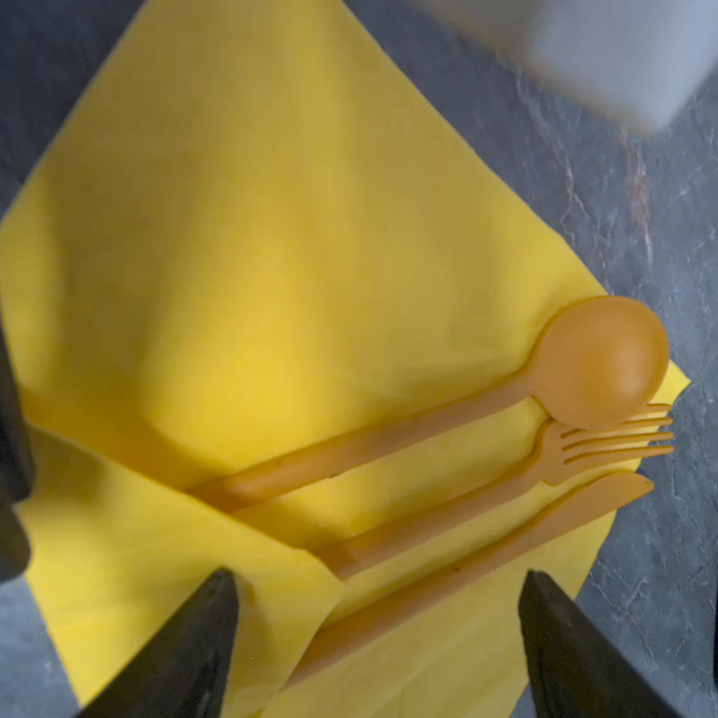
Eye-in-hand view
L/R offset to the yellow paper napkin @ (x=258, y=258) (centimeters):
2.7 to the left
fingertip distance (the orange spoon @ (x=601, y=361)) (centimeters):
9.4
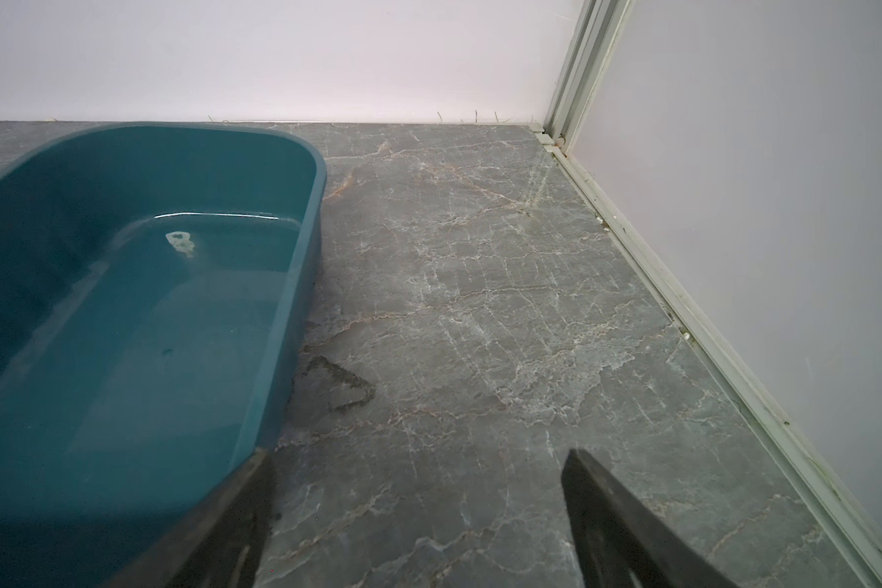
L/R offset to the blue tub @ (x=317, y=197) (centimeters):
5.1 to the left
